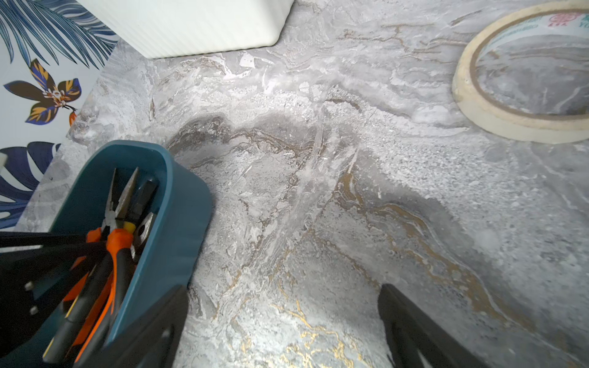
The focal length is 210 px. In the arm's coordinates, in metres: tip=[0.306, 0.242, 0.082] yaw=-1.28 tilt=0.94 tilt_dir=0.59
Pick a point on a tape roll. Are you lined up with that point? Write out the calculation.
Tape roll: pixel (514, 124)
Where the gripper would land if it went straight down: (322, 290)
Offset right in the picture ≈ 0.137 m
Offset up in the picture ≈ 0.094 m
Picture right, in the arm's axes = (cos(yaw), sin(yaw)) = (cos(-1.28), sin(-1.28)) = (0.287, -0.958)
Picture up, in the arm's axes = (-sin(yaw), cos(yaw)) = (0.958, 0.287)
Move = offset right × picture right + offset up × picture up = 0.137 × (0.287, -0.958) + 0.094 × (0.958, 0.287) = (0.129, -0.104) m
New position = tip + move = (0.306, 0.242) + (0.129, -0.104) = (0.435, 0.138) m
Length of the move = √(0.129² + (-0.104)²) = 0.166 m
Lined up (within 0.02 m)? 0.166 ≥ 0.02, so no
